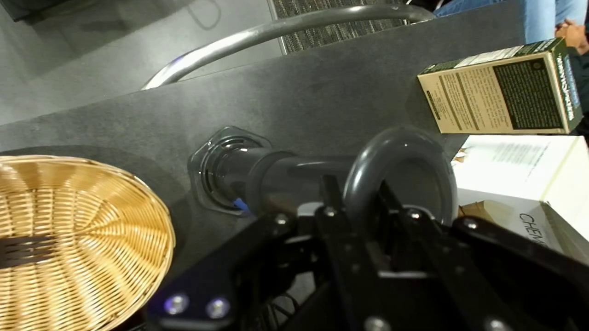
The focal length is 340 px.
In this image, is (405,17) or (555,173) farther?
(405,17)

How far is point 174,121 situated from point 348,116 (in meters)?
0.222

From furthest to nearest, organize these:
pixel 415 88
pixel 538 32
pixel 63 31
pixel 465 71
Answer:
pixel 538 32 > pixel 63 31 > pixel 415 88 > pixel 465 71

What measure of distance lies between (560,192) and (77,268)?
546mm

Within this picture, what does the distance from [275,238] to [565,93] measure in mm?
413

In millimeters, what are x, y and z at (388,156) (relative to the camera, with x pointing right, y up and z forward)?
(45, 4, 162)

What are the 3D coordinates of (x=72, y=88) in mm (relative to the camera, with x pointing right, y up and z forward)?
(-641, 223, 974)

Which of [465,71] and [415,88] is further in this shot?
[415,88]

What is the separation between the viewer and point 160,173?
346 mm

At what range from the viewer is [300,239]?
0.119 m

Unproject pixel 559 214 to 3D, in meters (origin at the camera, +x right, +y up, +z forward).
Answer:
(0.326, -0.061, 0.415)

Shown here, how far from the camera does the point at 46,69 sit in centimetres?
94.2

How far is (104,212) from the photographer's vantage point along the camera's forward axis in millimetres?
320

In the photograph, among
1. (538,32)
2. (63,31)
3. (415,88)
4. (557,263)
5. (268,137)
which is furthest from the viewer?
(538,32)

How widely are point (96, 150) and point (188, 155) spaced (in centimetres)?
8.4

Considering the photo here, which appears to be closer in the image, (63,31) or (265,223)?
(265,223)

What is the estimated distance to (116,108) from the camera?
0.323 metres

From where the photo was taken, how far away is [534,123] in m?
0.410

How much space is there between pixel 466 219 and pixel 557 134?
17.69 inches

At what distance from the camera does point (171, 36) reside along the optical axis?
3.594ft

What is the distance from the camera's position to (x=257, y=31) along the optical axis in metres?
0.476

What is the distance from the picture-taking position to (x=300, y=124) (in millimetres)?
418

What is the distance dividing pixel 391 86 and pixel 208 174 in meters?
0.289
